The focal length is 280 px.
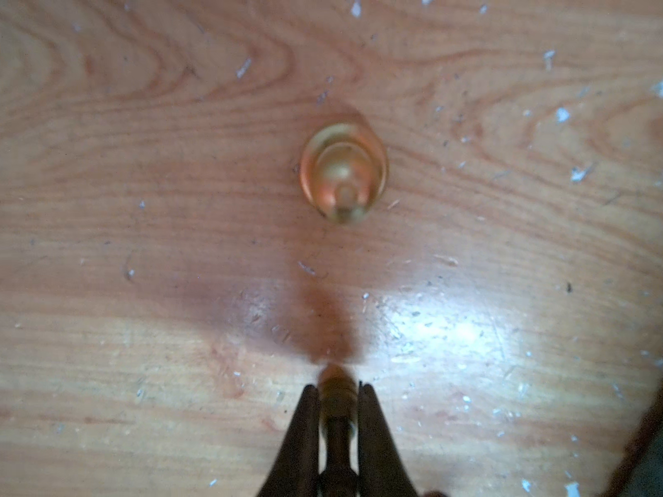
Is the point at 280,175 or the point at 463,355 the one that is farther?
the point at 463,355

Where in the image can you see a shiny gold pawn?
(343, 172)

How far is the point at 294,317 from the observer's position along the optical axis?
0.101 metres

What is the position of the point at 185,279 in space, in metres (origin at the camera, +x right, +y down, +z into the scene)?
(-0.050, 0.010, 0.097)

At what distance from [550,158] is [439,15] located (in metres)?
0.050

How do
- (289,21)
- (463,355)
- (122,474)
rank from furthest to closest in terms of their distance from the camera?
(122,474) > (463,355) > (289,21)

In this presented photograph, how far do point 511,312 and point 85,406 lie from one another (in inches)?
6.72

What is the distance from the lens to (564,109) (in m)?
0.077

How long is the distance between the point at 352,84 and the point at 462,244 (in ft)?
0.187

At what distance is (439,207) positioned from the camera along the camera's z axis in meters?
0.086

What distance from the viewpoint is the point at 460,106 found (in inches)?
3.03

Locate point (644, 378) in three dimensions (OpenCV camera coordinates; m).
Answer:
(0.120, 0.047, 0.106)

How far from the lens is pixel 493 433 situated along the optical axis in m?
0.117

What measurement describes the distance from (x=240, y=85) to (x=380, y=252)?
62 millimetres

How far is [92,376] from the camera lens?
0.112m

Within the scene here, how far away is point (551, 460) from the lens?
121mm

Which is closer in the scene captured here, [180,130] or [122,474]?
[180,130]

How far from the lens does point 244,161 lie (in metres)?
0.083
